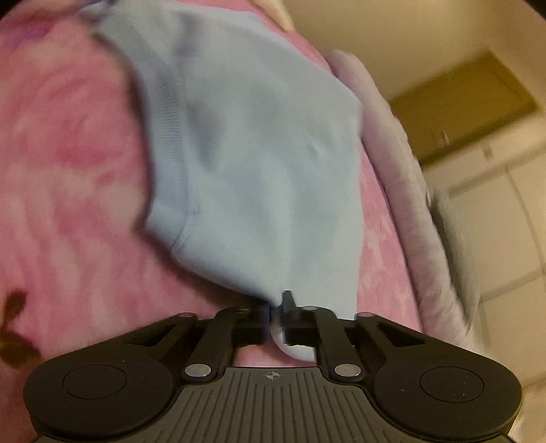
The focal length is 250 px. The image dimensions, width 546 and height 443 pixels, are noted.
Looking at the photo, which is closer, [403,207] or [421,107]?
[403,207]

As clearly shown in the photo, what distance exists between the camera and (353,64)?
846 mm

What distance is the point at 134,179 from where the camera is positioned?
4.49 inches

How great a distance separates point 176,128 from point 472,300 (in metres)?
0.78

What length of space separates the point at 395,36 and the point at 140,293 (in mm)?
2222

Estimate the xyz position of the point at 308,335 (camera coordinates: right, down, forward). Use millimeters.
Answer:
(15, 39, 88)

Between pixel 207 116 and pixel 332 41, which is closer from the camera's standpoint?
pixel 207 116

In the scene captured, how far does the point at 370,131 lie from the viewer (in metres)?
0.77

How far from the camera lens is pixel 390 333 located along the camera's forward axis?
0.07m

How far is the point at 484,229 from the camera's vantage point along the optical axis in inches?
49.83

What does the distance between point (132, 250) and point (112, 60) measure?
12.8 centimetres

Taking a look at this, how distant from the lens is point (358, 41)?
57.70 inches

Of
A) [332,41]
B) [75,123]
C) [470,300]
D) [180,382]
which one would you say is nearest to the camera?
[180,382]

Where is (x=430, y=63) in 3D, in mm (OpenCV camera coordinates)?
(1384, -1398, 1491)

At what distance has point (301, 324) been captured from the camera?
0.298 feet

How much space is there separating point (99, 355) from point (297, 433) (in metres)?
0.05

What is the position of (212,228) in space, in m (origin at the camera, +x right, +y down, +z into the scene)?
(-0.023, 0.000, 0.109)

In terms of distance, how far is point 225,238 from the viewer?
111mm

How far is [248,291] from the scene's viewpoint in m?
0.11

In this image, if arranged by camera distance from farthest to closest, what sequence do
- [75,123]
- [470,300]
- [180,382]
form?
[470,300] > [75,123] > [180,382]

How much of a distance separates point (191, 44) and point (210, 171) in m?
0.10

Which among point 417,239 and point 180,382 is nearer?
point 180,382

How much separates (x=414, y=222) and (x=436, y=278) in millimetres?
162
